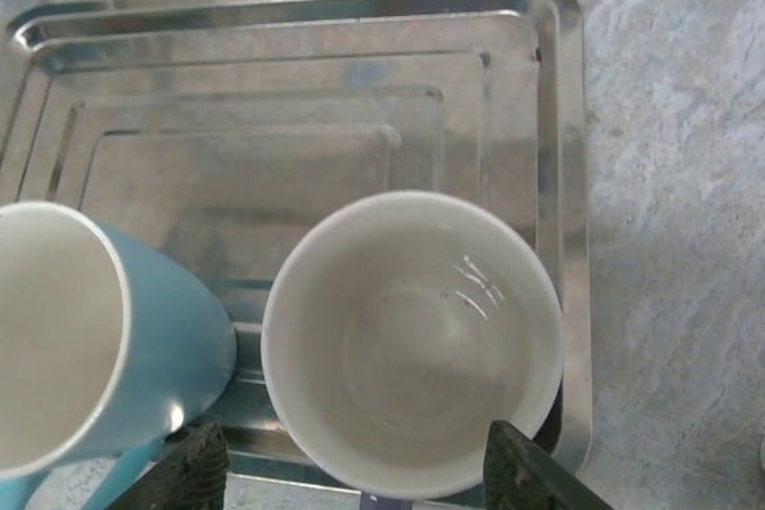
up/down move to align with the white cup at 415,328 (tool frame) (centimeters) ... 6 down
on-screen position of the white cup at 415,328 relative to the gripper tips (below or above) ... above
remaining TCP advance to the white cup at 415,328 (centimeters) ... 13
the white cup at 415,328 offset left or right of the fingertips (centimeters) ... 3 right
